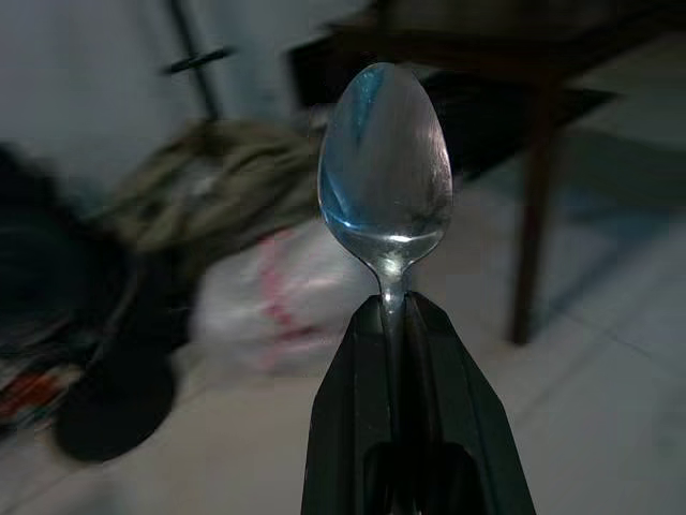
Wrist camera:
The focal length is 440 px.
### Which lies at a shorter distance from the camera: the spoon at column 385, row 173 or the point at column 293, row 181?
the spoon at column 385, row 173

### Estimate the distance between the camera and the point at column 282, row 349.
103.0 centimetres

### Give me the depth of the point at column 293, row 340.
102.5 centimetres

### what is distance of the point at column 397, row 133 to the camera
12.2 centimetres

### From where the camera sits, does the point at column 408, row 133 lie nearer than the point at column 614, row 347?
yes

### the depth at the point at column 619, row 359?
93.5 centimetres

### what's the real distance the point at column 619, row 359 to the spoon at column 385, row 173
103.5 centimetres

### I'm wondering how far the point at column 293, row 181 is from the point at column 282, row 349.
41.0 centimetres

